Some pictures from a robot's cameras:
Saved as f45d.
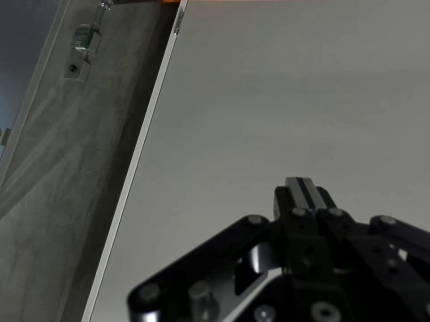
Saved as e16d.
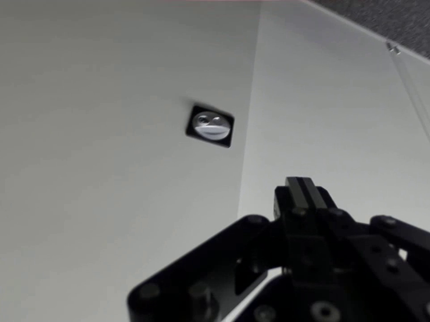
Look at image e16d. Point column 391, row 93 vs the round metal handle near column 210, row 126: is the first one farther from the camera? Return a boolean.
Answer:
true
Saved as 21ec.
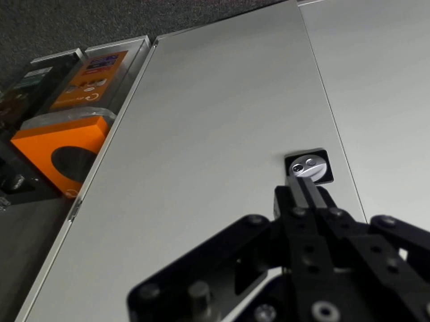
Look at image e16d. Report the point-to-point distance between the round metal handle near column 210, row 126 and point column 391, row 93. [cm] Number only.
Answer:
71.0
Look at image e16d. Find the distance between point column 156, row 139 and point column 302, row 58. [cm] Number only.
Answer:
58.8
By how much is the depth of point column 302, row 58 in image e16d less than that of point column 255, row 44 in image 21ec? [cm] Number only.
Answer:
16.6
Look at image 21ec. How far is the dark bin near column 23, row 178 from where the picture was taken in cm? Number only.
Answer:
122.6
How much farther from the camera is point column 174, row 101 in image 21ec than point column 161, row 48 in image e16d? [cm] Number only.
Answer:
25.2
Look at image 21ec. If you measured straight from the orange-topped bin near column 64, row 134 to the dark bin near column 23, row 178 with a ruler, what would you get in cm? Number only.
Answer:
35.3
